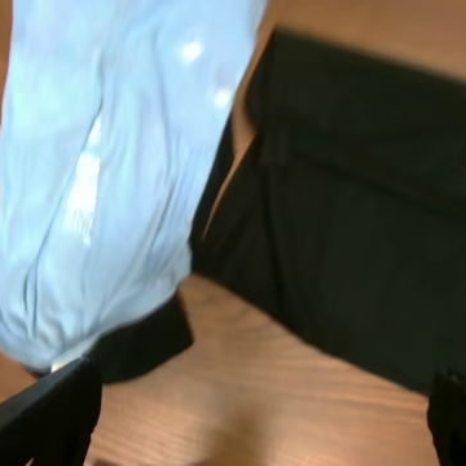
the dark fabric seen at [440, 228] left-right relation to gripper: right
finger alignment to the garment seen at [127, 66]: 13.3 centimetres to the left, 4.0 centimetres up
fingertip advance needed to reach the dark fabric seen at [440, 228]: 32.0 centimetres
end effector approach offset of the garment seen at [127, 66]: 35.2 centimetres
